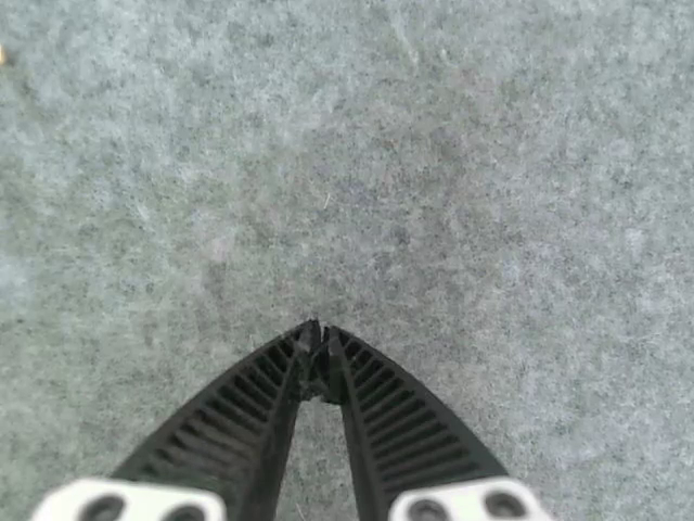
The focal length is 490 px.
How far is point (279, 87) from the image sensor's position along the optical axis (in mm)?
158

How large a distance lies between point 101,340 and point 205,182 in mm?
54

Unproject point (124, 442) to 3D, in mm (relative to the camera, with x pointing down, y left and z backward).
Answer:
(50, 64, -135)

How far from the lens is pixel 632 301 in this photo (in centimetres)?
17.9

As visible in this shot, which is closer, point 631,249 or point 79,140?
point 79,140

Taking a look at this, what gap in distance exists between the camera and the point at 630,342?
6.96 inches

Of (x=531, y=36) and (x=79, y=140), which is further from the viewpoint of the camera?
(x=531, y=36)

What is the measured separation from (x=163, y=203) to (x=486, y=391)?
0.118m

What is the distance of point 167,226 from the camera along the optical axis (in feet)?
0.476

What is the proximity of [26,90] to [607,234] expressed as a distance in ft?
0.641

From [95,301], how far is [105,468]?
0.150ft

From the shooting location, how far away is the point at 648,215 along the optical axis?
0.185 meters

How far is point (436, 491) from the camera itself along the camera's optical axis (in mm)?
75

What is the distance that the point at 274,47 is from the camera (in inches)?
6.28

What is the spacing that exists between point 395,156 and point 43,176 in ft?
0.345

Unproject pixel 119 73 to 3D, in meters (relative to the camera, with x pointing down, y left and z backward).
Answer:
(-0.057, 0.071, -0.148)

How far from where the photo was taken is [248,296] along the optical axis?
0.485 ft

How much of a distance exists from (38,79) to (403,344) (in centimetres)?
13.5

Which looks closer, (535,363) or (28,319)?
(28,319)

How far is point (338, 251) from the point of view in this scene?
15.6cm

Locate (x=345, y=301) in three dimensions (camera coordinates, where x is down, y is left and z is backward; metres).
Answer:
(0.013, 0.004, -0.154)
